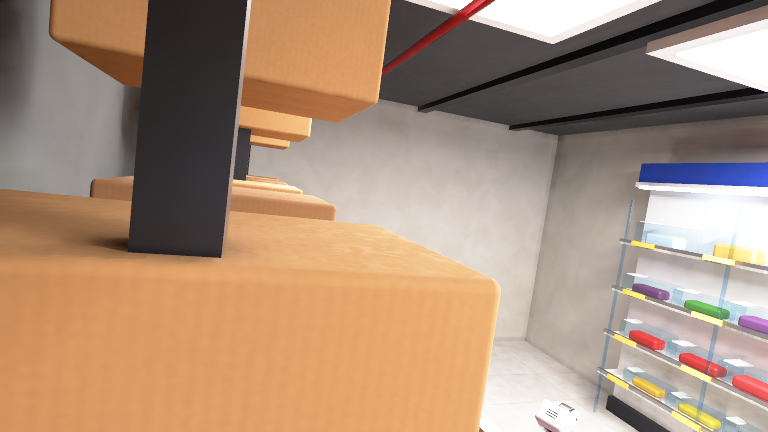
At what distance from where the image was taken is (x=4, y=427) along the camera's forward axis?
0.204 m

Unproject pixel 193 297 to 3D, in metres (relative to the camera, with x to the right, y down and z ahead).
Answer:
(-0.107, 0.046, 0.225)

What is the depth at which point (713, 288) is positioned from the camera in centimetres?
352.5

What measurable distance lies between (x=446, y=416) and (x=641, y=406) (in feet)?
15.929

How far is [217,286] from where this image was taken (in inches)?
8.98

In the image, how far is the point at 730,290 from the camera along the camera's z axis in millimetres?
3402

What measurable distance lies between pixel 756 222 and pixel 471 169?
297.3 cm

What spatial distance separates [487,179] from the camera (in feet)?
18.391

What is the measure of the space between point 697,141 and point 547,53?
2420mm

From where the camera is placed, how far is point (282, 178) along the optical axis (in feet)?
15.537

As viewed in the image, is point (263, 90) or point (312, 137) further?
point (312, 137)

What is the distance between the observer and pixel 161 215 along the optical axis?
9.17 inches

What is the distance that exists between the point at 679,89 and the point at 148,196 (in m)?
3.947

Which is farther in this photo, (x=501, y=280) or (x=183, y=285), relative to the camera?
(x=501, y=280)

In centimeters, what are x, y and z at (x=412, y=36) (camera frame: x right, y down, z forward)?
(19.8, -124.9, 279.3)

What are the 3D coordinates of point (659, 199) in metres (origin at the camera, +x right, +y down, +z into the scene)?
(2.790, -0.167, 4.067)

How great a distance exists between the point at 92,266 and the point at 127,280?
1.8 centimetres

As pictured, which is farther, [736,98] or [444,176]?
[444,176]

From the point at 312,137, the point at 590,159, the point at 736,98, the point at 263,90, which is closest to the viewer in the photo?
the point at 263,90

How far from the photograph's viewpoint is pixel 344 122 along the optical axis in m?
4.888

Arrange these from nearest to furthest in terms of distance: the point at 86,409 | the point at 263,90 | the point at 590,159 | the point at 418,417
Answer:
the point at 86,409, the point at 418,417, the point at 263,90, the point at 590,159

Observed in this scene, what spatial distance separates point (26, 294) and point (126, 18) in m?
0.555

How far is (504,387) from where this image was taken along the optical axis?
14.802ft
